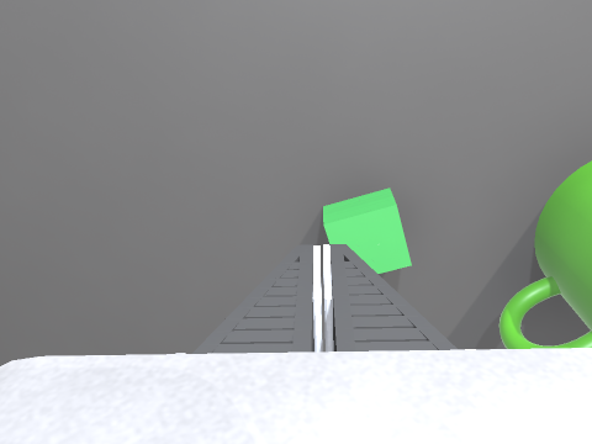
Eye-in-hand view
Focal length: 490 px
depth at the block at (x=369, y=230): 23cm
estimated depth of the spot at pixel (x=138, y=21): 22cm
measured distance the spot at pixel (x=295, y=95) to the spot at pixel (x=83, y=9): 10cm
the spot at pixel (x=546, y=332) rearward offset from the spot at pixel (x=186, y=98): 5cm
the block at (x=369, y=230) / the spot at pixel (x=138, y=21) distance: 14cm
